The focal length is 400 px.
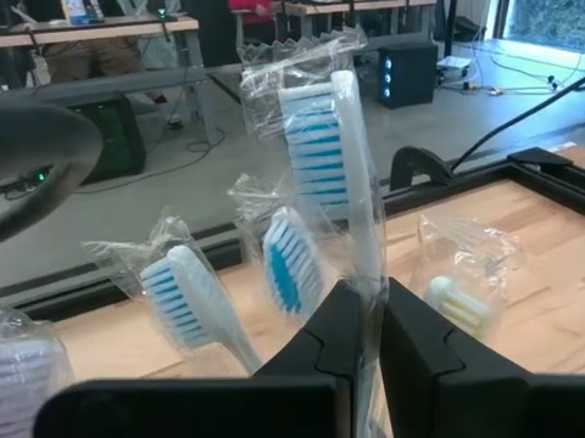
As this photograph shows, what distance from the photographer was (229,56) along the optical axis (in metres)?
3.893

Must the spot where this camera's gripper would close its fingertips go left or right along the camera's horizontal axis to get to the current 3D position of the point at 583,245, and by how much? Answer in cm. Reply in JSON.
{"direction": "right", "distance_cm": 28.2}

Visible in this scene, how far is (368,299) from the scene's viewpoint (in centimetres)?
9.0

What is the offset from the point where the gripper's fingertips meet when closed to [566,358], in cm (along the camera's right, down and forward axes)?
(18.3, 8.4, 16.5)

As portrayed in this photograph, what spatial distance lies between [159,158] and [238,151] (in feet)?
1.756

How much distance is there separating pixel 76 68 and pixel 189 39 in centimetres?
72.4

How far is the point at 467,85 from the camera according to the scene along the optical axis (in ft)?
12.229

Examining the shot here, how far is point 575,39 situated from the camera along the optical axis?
3798mm

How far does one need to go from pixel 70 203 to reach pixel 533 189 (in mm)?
2447

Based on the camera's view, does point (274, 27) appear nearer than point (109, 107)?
No

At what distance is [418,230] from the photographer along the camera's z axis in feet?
1.391

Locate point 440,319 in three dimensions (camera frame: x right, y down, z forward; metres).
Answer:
(0.030, 0.020, 0.076)

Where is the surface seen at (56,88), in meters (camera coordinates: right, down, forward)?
(-1.372, -0.768, 2.454)

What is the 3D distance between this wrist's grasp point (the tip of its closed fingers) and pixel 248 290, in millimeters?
277

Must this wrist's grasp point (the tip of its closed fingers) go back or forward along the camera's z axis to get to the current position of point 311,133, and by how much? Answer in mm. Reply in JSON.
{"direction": "back", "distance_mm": 32}

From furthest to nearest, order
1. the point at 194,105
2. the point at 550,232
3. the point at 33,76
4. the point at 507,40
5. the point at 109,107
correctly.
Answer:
the point at 507,40, the point at 194,105, the point at 33,76, the point at 109,107, the point at 550,232

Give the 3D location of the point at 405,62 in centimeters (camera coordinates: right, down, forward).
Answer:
(95.3, -132.0, 325.0)

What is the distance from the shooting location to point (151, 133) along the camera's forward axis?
306.5 centimetres

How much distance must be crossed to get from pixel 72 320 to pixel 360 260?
0.354 metres

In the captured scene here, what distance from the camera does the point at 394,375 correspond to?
0.253 ft

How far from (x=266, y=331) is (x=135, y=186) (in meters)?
2.350

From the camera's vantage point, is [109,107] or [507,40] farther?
[507,40]

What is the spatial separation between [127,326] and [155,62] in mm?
2783

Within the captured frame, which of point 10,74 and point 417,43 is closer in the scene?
point 10,74

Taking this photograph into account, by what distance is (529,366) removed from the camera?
0.887 feet

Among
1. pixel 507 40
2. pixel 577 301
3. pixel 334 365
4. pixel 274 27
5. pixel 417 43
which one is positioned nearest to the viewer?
pixel 334 365

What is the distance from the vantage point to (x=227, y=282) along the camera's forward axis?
1.264 feet
